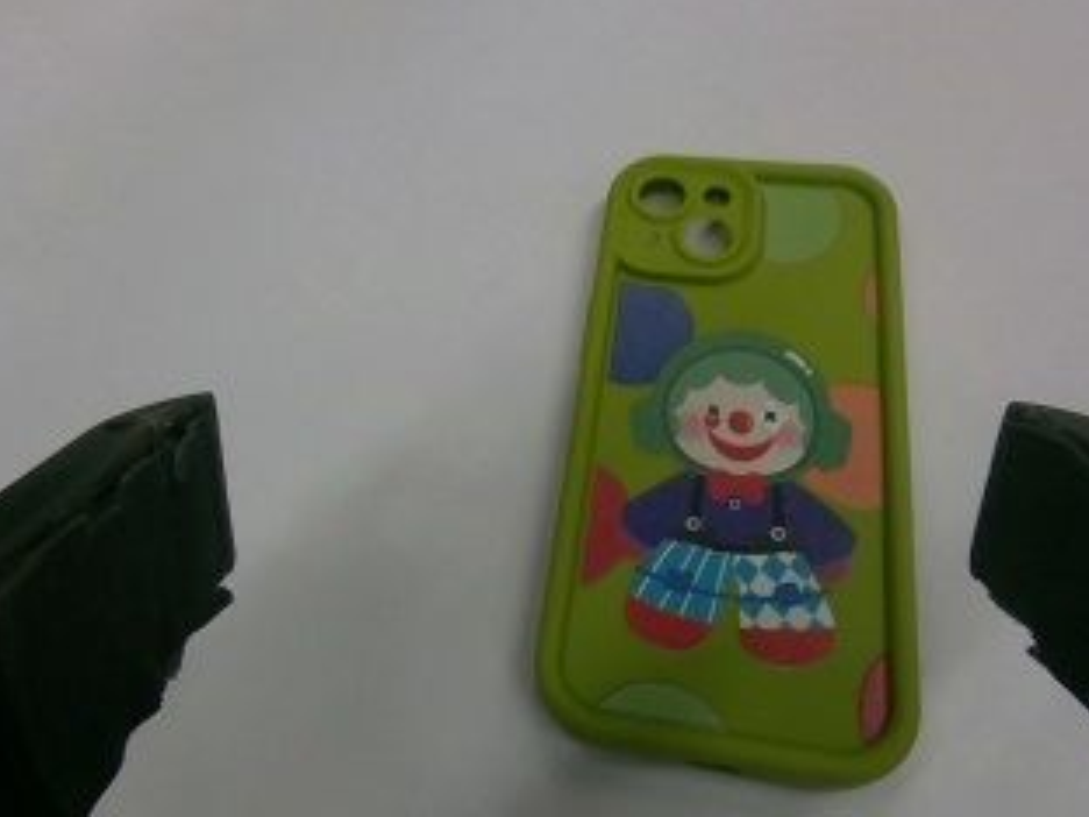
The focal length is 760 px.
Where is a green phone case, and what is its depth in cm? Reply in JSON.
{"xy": [727, 651], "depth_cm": 15.4}
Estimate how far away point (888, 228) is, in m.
0.19
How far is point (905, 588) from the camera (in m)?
0.15
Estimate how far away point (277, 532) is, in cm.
18.7
